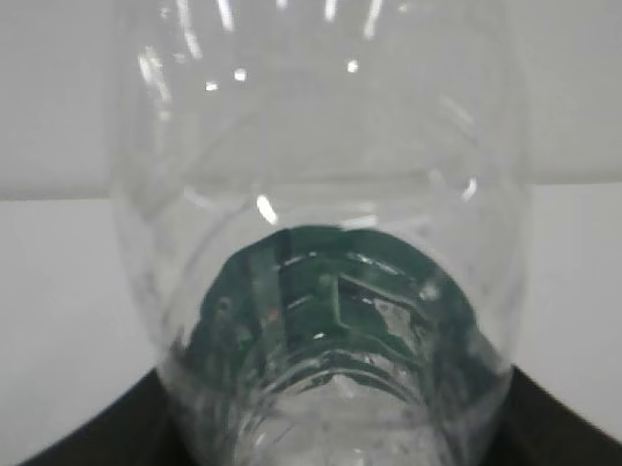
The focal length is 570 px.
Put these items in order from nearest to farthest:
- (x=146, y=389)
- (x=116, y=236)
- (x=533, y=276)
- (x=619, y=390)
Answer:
(x=146, y=389), (x=619, y=390), (x=533, y=276), (x=116, y=236)

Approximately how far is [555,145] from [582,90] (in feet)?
0.151

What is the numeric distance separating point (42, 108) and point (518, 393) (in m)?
0.497

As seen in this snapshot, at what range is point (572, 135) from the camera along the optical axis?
0.423m

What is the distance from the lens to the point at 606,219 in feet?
1.302

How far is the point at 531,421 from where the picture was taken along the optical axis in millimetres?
78

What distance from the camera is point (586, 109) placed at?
0.408 meters

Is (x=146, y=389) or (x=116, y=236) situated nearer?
(x=146, y=389)

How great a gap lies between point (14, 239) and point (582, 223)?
452 millimetres

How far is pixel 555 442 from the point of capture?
7.3cm

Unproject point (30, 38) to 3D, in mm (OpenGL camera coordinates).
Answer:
(-217, 151, -451)

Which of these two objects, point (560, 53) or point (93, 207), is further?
point (93, 207)

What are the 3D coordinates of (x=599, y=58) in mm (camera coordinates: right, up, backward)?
(199, 121, -384)

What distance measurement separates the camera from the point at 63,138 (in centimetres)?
50.7

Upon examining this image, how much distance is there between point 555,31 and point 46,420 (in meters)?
0.393

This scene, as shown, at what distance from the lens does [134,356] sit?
34.8 cm

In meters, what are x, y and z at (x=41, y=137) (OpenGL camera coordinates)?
(-0.235, 0.084, -0.509)

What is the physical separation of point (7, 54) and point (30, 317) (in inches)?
8.49

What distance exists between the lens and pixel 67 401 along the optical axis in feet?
1.072

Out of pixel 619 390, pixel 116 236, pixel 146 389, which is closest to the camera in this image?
pixel 146 389

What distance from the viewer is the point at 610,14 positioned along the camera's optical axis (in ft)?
1.196

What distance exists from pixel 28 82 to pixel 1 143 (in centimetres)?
7.5
